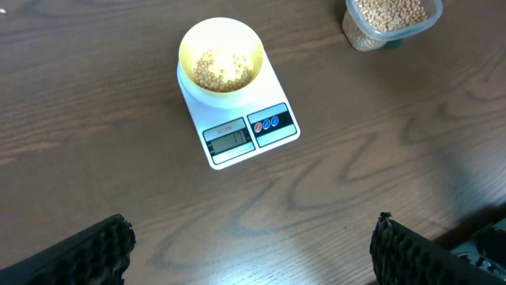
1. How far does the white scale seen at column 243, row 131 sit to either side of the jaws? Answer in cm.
My estimate is 1.9 centimeters to the left.
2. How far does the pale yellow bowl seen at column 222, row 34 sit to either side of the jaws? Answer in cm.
My estimate is 4.9 centimeters to the left.
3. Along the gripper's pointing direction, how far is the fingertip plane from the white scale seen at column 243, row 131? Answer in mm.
Approx. 294 millimeters.
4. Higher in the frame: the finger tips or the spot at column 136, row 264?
In the frame, the finger tips appear higher than the spot at column 136, row 264.
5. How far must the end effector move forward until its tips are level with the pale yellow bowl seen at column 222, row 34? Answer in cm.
Around 34.3 centimeters forward.
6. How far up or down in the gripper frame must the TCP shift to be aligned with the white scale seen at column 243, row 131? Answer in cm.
The gripper should go 8.6 centimeters down.
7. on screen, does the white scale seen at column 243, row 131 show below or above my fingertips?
The white scale seen at column 243, row 131 appears above the fingertips in the photo.
